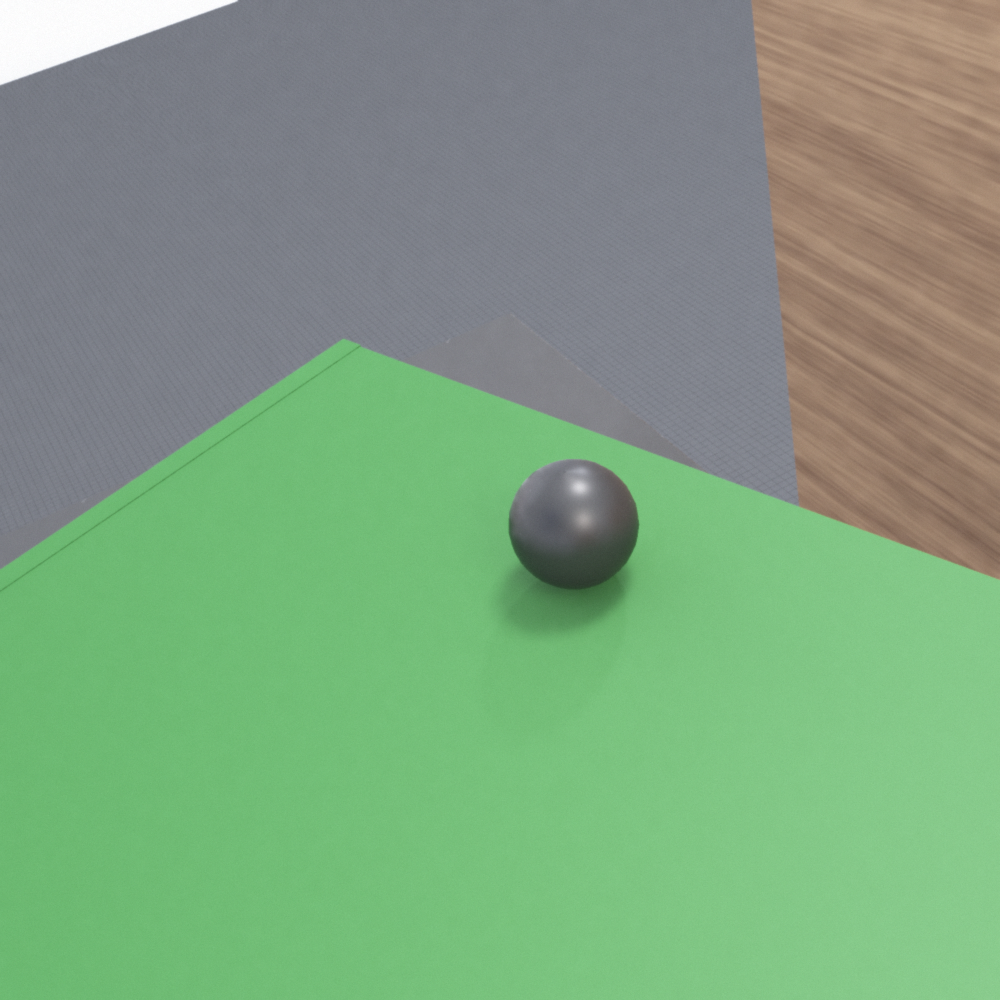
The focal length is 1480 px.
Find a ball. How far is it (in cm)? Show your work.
Location: (573, 524)
Opposite edges: (527, 478), (619, 570)
Span in pixels = sqrt((619 - 527)**2 + (570 - 478)**2) = 130 px
True span ~ 3.9 cm
Distance from the camera = focal length * true span / span in pixels = 1480 * 3.9 / 130 = 44.4 cm
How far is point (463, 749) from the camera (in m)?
0.413
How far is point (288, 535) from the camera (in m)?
0.510
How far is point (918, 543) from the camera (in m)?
1.163
